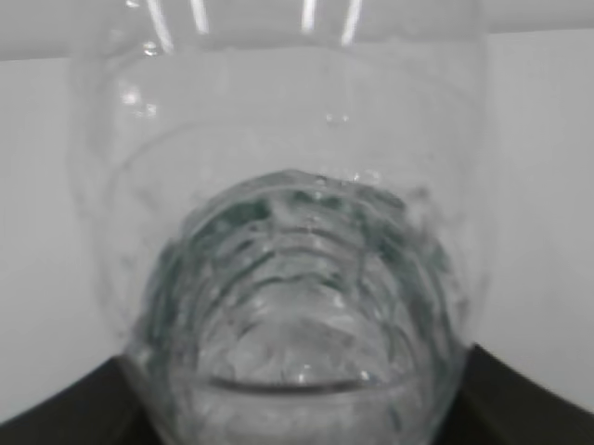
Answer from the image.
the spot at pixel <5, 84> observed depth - 0.373 m
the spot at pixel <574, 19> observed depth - 0.370 m
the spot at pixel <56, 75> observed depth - 0.378 m
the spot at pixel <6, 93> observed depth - 0.360 m
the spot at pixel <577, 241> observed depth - 0.193 m
